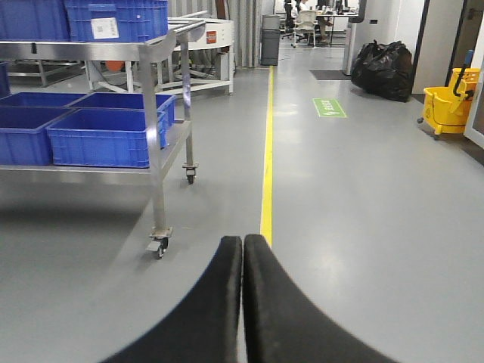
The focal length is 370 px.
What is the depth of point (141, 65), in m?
1.303
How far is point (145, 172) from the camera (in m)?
1.520
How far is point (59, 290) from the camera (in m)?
1.458
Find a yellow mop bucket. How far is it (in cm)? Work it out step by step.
Pixel: (445, 110)
Endpoints: (442, 134), (454, 68)
Span in pixels = sqrt((454 - 442)**2 + (134 - 68)**2) = 67 px
Real span ~ 51.6 cm
Distance = focal length * real span / span in pixels = 370 * 51.6 / 67 = 285.0 cm
